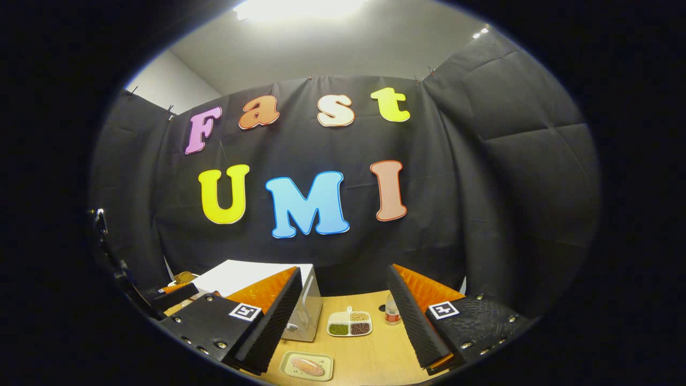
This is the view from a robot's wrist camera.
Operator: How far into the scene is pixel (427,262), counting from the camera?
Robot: 737 millimetres
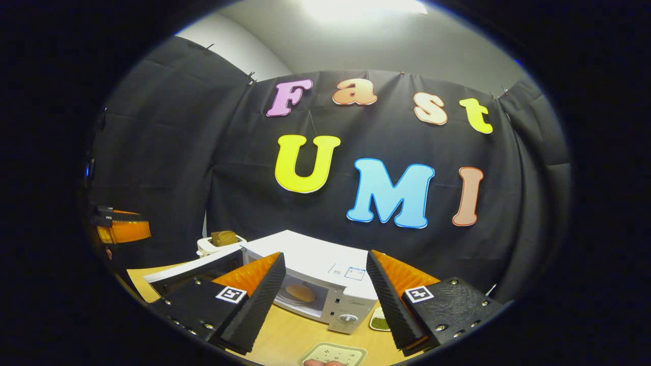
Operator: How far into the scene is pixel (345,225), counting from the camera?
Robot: 671 millimetres
